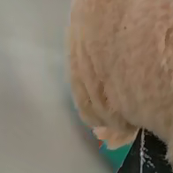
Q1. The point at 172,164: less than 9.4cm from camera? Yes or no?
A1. Yes.

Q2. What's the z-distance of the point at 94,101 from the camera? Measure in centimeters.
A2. 8.8cm.

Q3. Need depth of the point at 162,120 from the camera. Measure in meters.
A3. 0.066m.

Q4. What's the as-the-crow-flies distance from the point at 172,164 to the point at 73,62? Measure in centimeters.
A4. 4.2cm.

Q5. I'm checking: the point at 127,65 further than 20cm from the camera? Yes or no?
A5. No.

